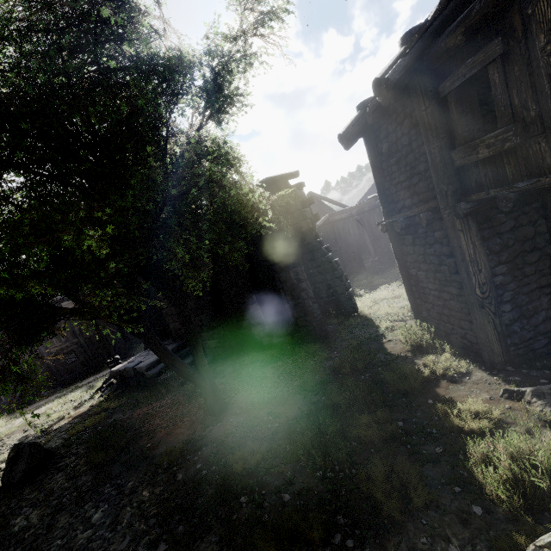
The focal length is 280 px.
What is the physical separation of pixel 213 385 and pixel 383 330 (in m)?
6.42

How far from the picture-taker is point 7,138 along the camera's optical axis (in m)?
4.46

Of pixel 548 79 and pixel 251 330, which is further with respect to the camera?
pixel 251 330

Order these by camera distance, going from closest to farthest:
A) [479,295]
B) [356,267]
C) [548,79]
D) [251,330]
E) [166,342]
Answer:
[548,79] → [479,295] → [251,330] → [166,342] → [356,267]

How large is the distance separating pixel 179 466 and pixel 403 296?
12.3 metres

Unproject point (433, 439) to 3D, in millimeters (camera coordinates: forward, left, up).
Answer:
(4695, -2692, -2795)

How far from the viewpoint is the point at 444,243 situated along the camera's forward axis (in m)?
6.28

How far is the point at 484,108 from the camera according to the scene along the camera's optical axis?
794 centimetres

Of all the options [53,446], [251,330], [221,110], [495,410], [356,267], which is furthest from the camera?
[356,267]

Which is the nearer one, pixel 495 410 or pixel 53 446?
pixel 495 410

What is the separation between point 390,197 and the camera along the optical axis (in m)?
8.01

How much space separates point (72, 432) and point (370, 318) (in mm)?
12140

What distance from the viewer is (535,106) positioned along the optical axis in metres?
3.82

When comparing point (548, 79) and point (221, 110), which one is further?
point (221, 110)

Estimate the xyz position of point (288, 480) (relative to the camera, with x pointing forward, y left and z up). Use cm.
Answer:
(491, -24, -366)

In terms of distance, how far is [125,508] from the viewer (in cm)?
550

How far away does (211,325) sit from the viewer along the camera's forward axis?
42.5 ft

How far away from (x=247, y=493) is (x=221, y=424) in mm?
2692

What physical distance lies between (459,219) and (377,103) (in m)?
3.22

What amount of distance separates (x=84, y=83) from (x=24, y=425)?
15230 millimetres

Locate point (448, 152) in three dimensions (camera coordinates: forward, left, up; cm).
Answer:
(548, -344, 244)

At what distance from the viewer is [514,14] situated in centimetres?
370

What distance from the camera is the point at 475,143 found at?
4.80 m
